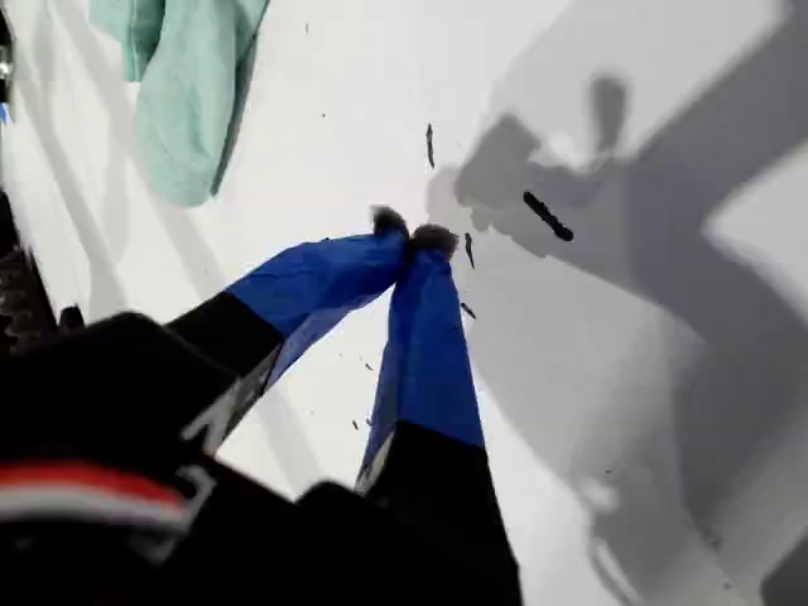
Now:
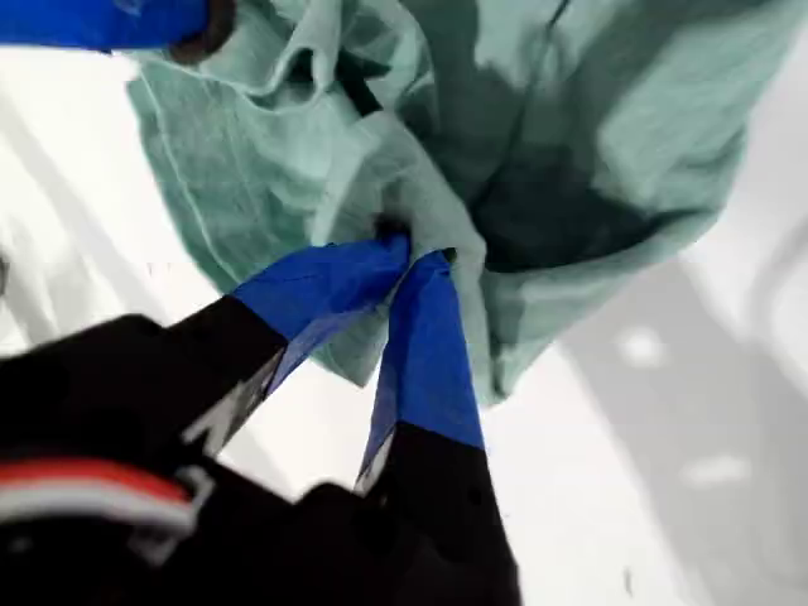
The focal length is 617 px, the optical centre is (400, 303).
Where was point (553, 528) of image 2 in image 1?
[361, 158]
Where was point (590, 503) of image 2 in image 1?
[391, 97]
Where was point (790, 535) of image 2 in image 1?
[627, 34]
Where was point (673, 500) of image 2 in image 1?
[476, 41]
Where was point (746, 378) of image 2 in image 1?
out of view
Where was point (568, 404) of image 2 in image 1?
out of view
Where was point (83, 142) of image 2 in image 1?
out of view
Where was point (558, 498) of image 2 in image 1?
[361, 105]
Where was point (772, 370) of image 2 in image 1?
out of view
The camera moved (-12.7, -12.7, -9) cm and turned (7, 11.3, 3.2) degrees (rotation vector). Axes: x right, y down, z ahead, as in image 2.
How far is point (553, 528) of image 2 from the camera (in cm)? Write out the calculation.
Match in image 1: (361, 158)
Lens distortion: small
Corrected for the turn = (361, 158) rotated by (-7, -11.3, -3.2) degrees = (232, 238)
Shift in x = 232 − 553 = -321 px
Pixels from centre = 232 − 400 = -168 px
Depth = (focal length × move right − pixels from centre × move ahead) / shift = (617 × (-12.7) − (-168) × (-9)) / (-321) = (-7835.9 − 1512) / (-321) = -9347.9 / (-321) = 29.1 cm
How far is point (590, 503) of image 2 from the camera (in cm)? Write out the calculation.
Match in image 1: (391, 97)
Lens distortion: small
Corrected for the turn = (391, 97) rotated by (-7, -11.3, -3.2) degrees = (260, 178)
Shift in x = 260 − 590 = -330 px
Pixels from centre = 260 − 400 = -140 px
Depth = (focal length × move right − pixels from centre × move ahead) / shift = (617 × (-12.7) − (-140) × (-9)) / (-330) = (-7835.9 − 1260) / (-330) = -9095.9 / (-330) = 27.6 cm
